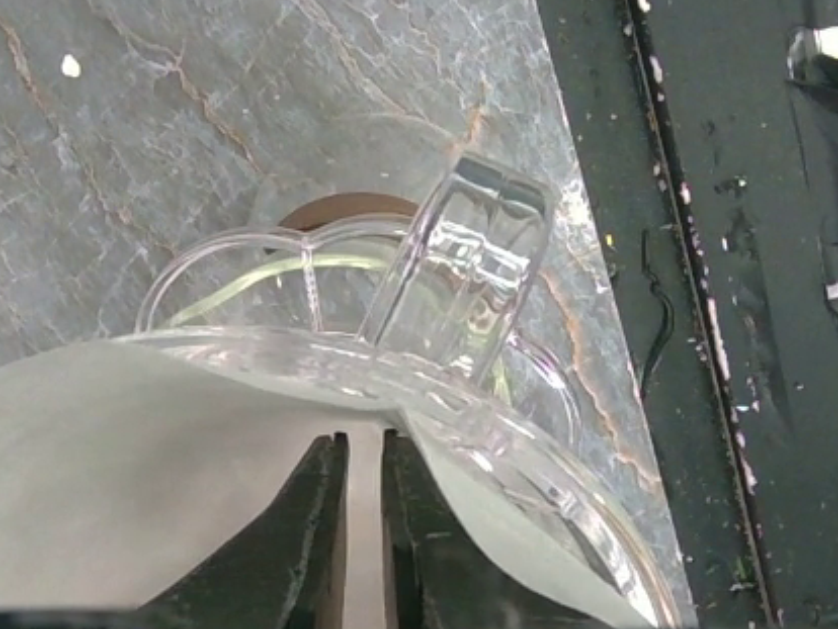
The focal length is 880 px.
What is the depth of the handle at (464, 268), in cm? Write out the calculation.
Physical size ≈ 4.6 cm
Endpoints: (406, 241), (525, 296)
Size in the image = √((525 - 406)² + (296 - 241)²) = 131 px
Depth = focal length · physical size / size in the image = 880 · 4.6 / 131 = 30.9 cm
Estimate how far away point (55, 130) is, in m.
0.299
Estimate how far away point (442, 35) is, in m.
0.277
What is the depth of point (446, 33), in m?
0.276
